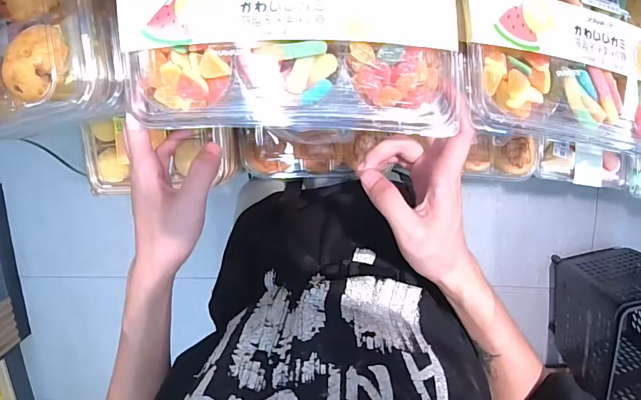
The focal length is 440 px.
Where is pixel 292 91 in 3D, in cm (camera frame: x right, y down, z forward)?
(-1.5, -7.1, 28.1)

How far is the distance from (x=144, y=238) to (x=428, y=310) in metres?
0.234

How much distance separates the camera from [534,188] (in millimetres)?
1328

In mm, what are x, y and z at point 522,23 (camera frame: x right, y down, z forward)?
(142, -121, 256)

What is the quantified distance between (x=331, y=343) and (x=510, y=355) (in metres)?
0.170

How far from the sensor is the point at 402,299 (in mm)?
360

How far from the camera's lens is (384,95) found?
0.939 ft

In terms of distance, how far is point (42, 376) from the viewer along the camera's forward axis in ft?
4.612

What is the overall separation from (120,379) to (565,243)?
142.3 cm

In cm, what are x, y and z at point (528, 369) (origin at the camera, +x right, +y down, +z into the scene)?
(19.7, 13.3, 34.3)

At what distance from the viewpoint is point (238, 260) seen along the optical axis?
0.480 m

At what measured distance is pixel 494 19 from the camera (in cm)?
25.7

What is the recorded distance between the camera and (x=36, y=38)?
221mm

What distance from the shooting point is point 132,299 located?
0.303m

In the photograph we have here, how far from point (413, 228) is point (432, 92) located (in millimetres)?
92

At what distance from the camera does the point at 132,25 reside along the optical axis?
25.7 cm
